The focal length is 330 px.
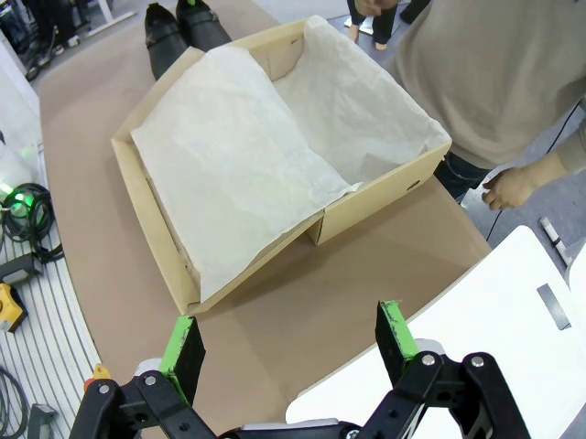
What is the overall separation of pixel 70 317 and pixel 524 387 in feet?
2.554

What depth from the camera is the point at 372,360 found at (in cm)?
27.9

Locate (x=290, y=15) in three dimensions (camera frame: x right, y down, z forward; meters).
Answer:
(0.018, -1.358, 1.811)

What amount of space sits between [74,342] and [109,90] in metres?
0.573

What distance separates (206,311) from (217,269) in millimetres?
64

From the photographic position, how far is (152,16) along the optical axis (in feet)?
2.120

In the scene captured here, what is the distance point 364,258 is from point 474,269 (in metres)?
0.171

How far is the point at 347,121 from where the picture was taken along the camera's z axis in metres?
0.471

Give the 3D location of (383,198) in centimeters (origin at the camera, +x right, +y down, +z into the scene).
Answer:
(12.6, -4.2, 42.8)

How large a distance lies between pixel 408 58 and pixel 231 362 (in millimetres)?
575

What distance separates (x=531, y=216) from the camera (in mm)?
1083

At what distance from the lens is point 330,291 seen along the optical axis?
42.8cm

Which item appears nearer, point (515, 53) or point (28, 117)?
point (515, 53)

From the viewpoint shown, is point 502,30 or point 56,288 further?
point 56,288

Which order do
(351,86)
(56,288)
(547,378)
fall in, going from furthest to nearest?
1. (56,288)
2. (351,86)
3. (547,378)

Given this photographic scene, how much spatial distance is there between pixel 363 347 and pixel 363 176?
0.778 feet

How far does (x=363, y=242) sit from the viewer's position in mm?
450

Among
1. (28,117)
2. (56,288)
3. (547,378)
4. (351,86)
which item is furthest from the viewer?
(28,117)

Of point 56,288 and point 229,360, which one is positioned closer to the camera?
point 229,360

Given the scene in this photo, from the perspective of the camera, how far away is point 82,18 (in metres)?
2.267

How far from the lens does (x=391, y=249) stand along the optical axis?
1.450ft

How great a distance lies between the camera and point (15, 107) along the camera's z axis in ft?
5.722

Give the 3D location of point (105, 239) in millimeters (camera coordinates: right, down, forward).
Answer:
(-310, 16, 512)
